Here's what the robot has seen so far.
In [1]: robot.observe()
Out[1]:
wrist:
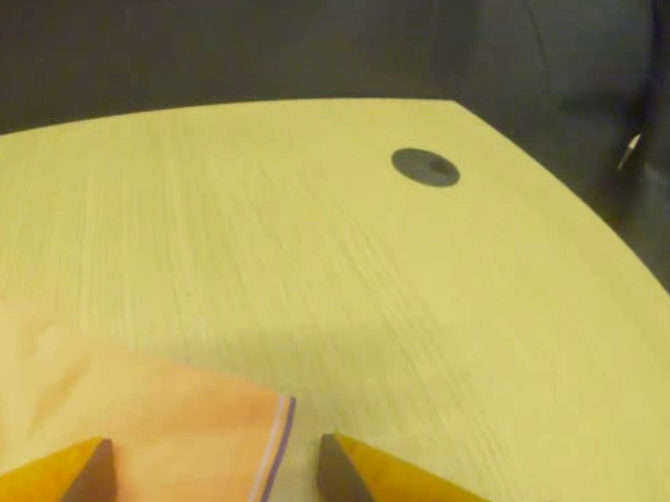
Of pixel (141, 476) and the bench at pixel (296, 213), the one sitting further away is the bench at pixel (296, 213).
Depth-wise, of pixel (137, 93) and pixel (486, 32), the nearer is pixel (137, 93).
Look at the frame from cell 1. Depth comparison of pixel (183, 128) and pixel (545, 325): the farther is pixel (183, 128).
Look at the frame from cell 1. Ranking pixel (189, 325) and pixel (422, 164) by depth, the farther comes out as pixel (422, 164).
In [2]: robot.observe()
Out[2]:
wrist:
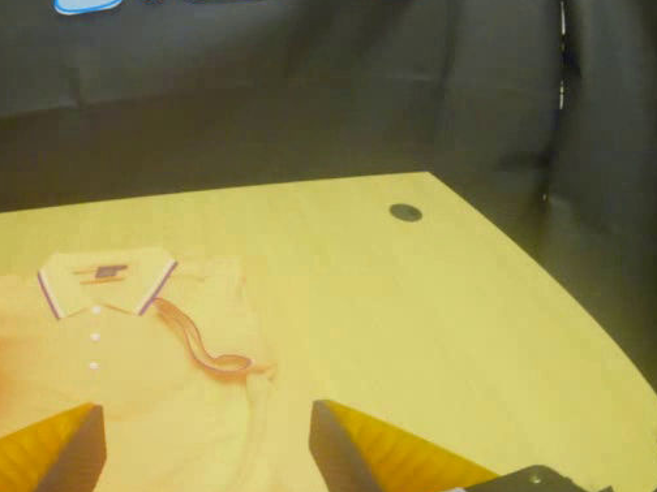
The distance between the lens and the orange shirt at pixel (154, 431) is 11.7 inches.
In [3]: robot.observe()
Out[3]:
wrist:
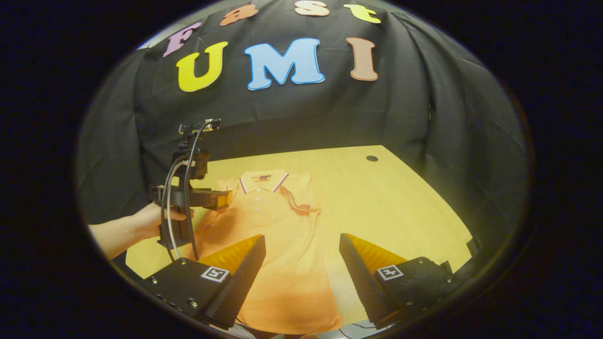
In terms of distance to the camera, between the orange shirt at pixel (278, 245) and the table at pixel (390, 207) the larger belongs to the table.
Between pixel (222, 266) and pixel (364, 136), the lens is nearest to pixel (222, 266).
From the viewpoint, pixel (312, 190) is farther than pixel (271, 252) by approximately 6.4 inches.
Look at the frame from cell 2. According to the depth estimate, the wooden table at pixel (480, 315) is 19.1 inches from the camera.
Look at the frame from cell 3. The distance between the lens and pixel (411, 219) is 12.6 inches.
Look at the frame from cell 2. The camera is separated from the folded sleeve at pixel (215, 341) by 14.8 inches.
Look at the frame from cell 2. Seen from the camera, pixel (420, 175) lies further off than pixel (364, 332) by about 13.8 inches.
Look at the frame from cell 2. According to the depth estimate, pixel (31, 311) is 14.5 inches from the camera.
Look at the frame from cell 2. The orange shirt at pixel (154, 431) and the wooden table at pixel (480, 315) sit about 15.3 inches from each other.
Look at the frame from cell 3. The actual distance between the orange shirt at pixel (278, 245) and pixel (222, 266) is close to 9.8 inches.
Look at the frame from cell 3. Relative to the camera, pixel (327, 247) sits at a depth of 11.5 inches.
